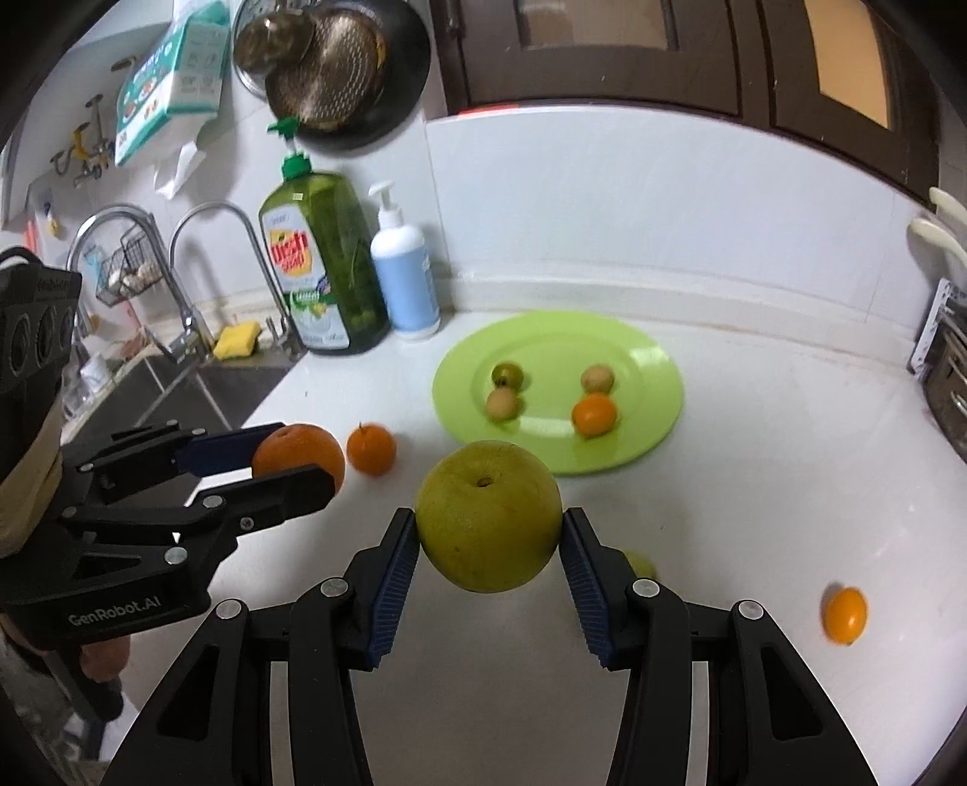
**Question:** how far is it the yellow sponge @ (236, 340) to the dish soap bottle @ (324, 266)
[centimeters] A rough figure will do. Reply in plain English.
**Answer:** About 31 cm apart.

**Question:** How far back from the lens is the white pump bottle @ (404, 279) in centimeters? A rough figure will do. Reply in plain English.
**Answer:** About 37 cm from the camera.

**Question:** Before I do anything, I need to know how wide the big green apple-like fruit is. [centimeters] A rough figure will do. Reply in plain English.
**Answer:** Best guess: 4 cm.

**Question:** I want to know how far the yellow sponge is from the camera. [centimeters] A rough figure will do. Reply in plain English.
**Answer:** It's about 52 cm away.

